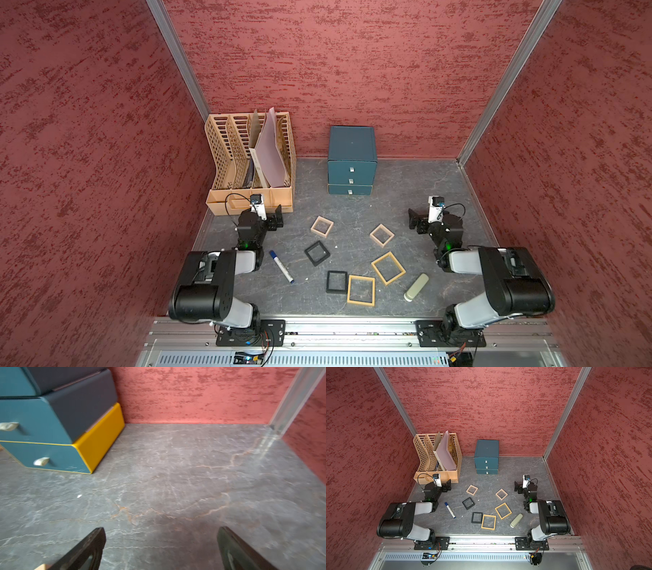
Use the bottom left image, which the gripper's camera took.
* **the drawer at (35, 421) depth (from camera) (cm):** 18
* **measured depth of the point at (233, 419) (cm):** 41
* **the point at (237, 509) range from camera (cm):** 20
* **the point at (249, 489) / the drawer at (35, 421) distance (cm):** 38
